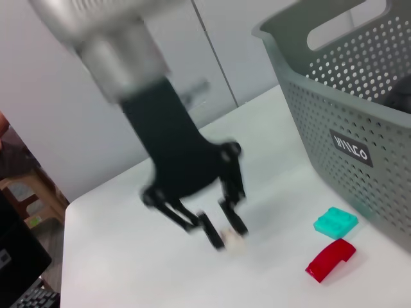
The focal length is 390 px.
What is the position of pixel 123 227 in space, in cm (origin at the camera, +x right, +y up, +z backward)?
(-12.7, -10.6, -57.2)

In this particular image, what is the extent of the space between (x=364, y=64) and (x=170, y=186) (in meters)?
0.30

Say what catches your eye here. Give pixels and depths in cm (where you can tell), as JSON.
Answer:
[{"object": "teal block", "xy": [335, 222], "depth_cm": 39.3}, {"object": "red block", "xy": [329, 259], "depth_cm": 35.8}, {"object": "bin", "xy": [346, 109], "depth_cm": 29.4}, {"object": "small white block", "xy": [235, 243]}]

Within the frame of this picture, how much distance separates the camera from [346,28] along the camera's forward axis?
77.9cm

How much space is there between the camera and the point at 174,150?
34.7 centimetres

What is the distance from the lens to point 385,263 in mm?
341

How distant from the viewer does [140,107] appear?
33.2cm

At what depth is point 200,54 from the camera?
712 millimetres

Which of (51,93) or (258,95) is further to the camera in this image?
(258,95)

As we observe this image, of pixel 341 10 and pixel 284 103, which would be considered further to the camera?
pixel 284 103

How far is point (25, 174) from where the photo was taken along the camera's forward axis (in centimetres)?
205.9

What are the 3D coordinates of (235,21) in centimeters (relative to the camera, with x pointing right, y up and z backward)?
(4.7, 24.2, -70.4)

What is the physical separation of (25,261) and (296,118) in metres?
0.60

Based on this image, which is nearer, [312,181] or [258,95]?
[312,181]

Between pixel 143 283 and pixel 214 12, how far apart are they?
0.47m

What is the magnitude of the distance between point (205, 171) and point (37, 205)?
2.37 meters

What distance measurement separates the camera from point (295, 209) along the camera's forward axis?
44.6cm

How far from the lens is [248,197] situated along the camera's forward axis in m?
0.50
